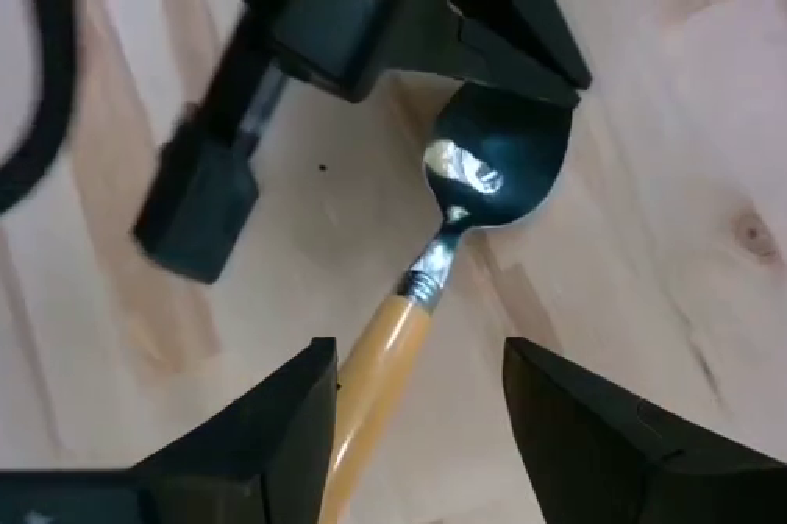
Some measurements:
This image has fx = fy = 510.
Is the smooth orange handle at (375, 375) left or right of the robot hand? Left
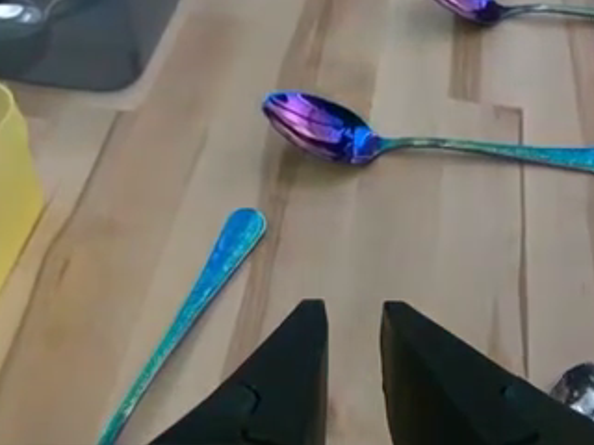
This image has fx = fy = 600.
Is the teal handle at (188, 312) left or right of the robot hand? Left
